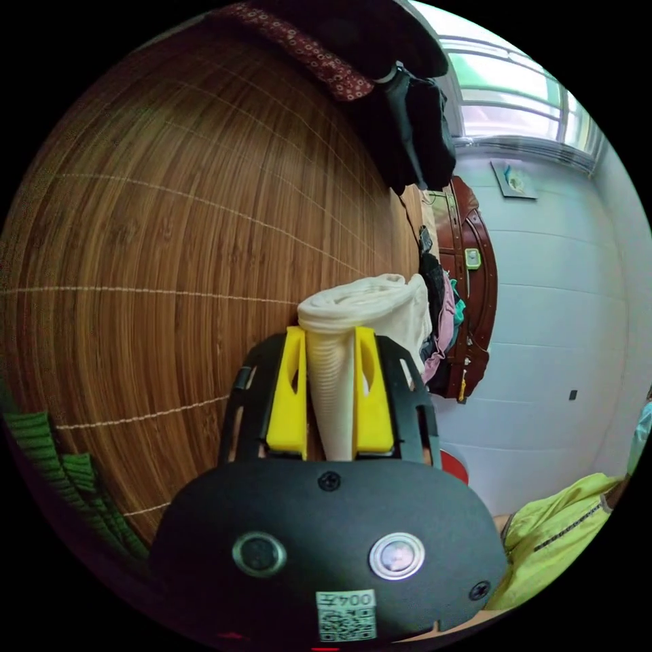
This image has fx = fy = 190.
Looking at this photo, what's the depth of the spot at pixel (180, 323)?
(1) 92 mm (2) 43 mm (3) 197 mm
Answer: 1
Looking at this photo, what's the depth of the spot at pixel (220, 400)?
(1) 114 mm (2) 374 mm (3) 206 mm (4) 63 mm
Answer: 1
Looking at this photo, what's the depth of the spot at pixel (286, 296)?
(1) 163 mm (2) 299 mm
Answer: 1
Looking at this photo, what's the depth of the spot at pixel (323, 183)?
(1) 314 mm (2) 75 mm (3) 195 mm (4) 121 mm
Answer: 3
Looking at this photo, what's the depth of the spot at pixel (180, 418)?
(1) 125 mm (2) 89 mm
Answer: 2
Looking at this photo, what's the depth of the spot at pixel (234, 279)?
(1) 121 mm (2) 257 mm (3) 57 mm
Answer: 1
